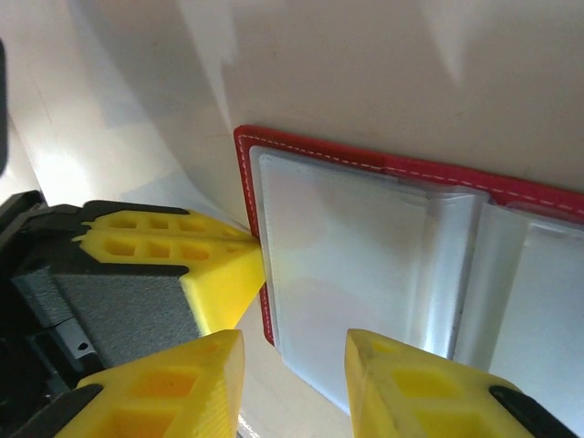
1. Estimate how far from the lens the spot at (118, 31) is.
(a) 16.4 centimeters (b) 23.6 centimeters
(a)
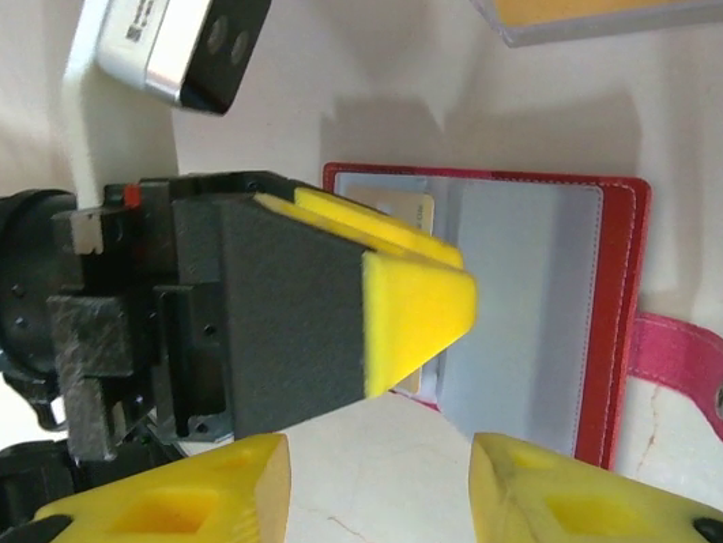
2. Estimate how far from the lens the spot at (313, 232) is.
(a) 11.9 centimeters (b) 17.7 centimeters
(a)
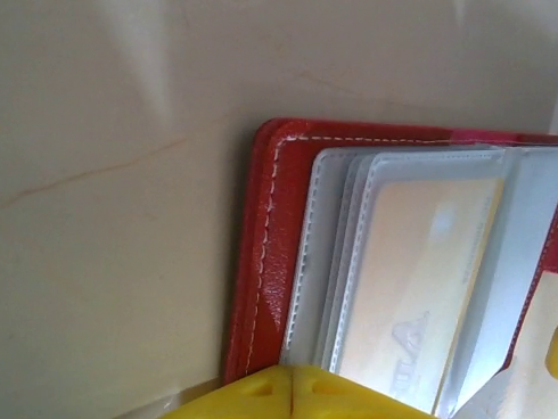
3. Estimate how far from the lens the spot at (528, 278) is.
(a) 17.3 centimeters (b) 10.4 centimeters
(a)
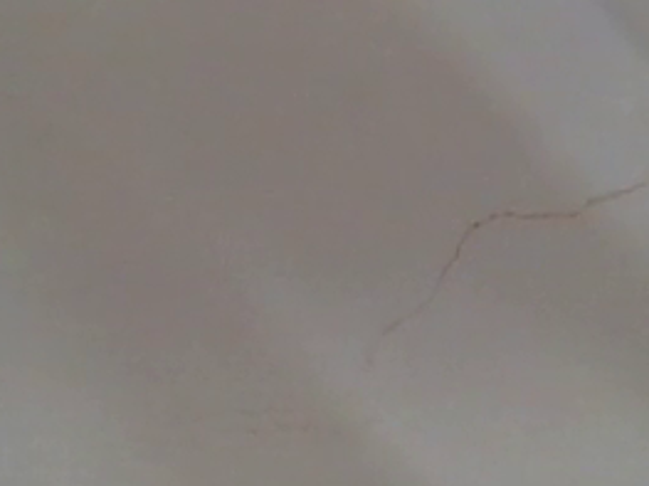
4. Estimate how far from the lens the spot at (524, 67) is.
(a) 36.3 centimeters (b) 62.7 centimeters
(a)
